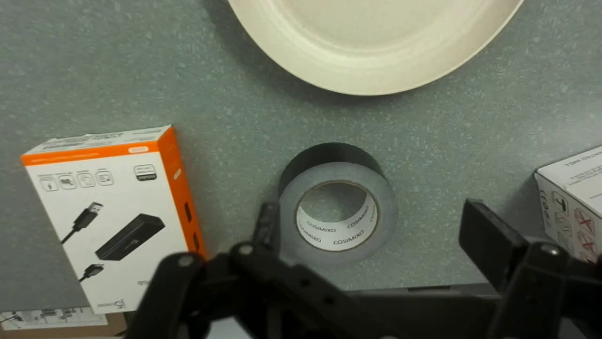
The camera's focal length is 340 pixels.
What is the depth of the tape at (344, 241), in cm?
35.4
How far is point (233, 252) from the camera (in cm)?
11.4
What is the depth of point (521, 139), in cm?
34.7
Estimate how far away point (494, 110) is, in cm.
33.5
